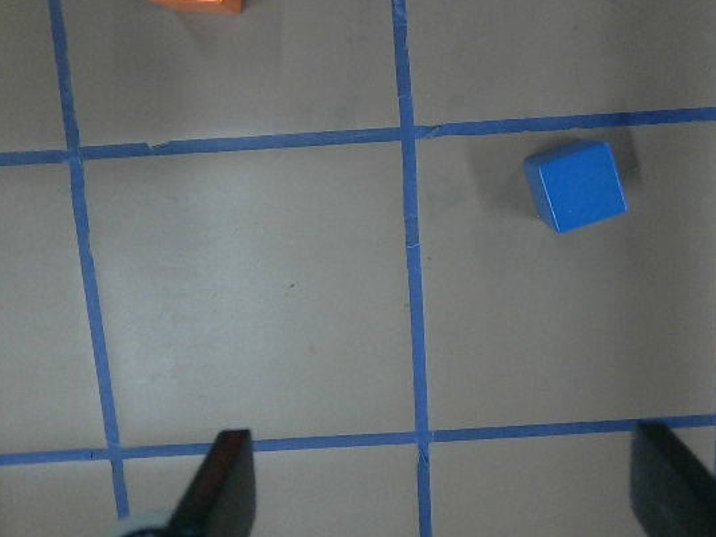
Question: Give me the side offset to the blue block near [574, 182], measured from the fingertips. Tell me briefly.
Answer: Around 4.2 inches to the right.

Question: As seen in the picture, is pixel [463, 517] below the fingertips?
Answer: Yes.

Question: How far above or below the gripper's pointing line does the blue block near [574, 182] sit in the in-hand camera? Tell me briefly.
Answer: I'd say 2.2 inches up.

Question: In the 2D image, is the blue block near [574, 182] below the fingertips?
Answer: No.

